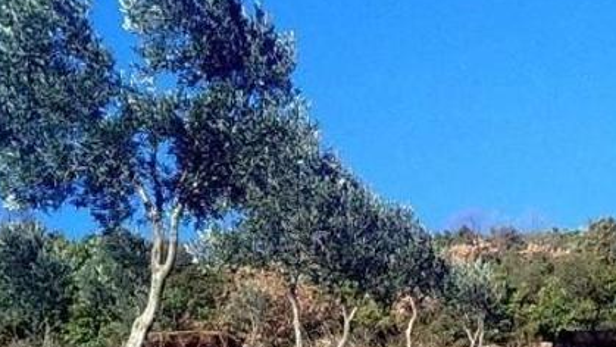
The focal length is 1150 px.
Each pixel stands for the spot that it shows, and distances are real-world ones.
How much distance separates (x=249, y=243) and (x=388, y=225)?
11.5ft

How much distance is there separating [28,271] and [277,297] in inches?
279

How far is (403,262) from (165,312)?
1276 cm

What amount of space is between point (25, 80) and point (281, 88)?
143 inches

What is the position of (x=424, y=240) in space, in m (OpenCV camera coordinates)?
(2.96, 1.71, 29.32)

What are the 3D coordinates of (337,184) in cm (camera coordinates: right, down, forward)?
(68, 25, 2652)

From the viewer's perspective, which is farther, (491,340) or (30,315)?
(491,340)

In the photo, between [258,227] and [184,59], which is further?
[258,227]

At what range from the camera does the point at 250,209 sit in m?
25.2

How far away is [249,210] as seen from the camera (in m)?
25.4

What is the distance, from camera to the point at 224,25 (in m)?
16.8

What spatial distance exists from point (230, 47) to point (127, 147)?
2050 mm

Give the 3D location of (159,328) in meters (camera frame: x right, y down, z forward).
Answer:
(-4.69, 4.92, 36.91)

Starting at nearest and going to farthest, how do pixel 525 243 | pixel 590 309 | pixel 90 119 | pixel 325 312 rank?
pixel 90 119, pixel 325 312, pixel 590 309, pixel 525 243

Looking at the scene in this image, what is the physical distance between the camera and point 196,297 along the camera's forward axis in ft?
126

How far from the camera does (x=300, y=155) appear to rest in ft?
78.7

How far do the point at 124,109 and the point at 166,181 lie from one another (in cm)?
125

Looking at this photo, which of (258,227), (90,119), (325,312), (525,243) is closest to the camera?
(90,119)

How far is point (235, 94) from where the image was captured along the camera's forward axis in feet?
55.4

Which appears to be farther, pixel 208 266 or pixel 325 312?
pixel 325 312

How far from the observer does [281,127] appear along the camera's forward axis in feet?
56.2

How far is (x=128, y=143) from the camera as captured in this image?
16.7 meters

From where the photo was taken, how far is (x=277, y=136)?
56.5 feet
